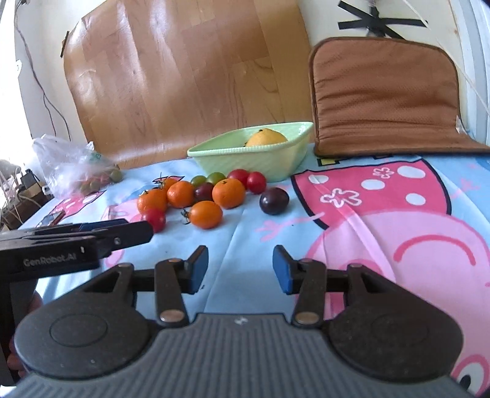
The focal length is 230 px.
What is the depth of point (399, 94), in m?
0.37
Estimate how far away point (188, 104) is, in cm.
53.7
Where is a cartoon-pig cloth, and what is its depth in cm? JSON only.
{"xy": [390, 221], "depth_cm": 17.2}
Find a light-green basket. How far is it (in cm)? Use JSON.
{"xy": [223, 154], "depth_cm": 30.0}
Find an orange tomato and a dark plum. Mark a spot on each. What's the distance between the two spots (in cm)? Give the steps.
Orange tomato: at (228, 192), depth ≈ 25.8 cm
Dark plum: at (273, 202), depth ≈ 22.5 cm
Offset across the image ≈ 4.6 cm
Depth offset = 25.8 - 22.5 = 3.3 cm
Straight-line distance = sqrt(offset across the image^2 + depth offset^2) = sqrt(4.6^2 + 3.3^2) = 5.7 cm
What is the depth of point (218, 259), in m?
0.19
